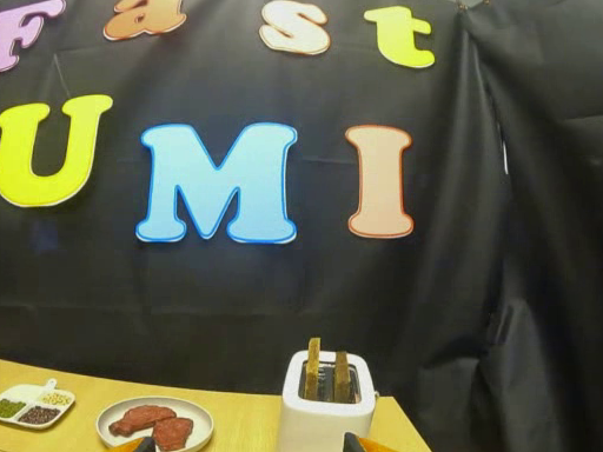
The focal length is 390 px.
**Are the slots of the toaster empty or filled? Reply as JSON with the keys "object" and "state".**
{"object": "toaster", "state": "filled"}

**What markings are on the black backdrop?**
Large colourful letters

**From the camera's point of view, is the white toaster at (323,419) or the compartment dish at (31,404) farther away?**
The compartment dish

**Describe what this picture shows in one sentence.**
A wooden table holding a white toaster with bread in it, a plate of brown-red meat-like pieces and a divided dish of small items stands in front of a black sheet decorated with large colourful letters.

